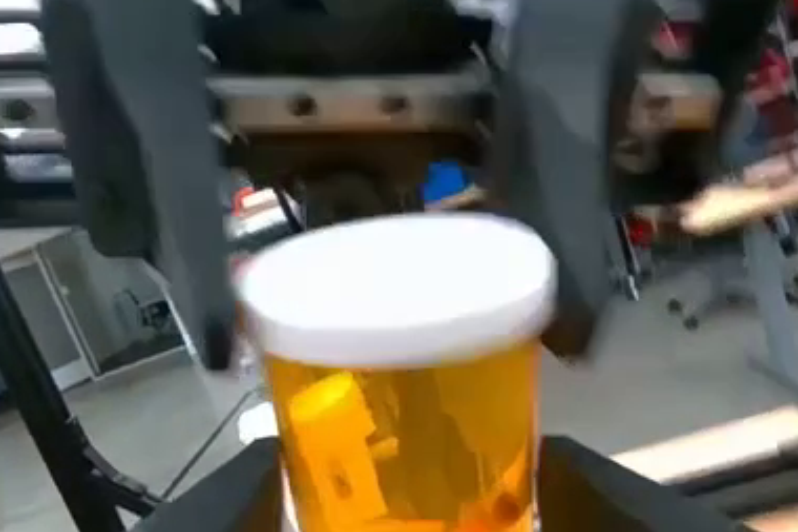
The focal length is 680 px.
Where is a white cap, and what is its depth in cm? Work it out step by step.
Location: (416, 289)
Opposite edges: (243, 302), (555, 280)
Size in the image = sqrt((555 - 243)^2 + (302 - 280)^2) = 313 px
Real size: about 4.1 cm
Depth = focal length * real size / size in the image = 680 * 4.1 / 313 = 8.9 cm
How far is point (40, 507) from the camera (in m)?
4.181
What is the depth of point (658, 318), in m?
3.798
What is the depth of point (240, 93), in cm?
14.4
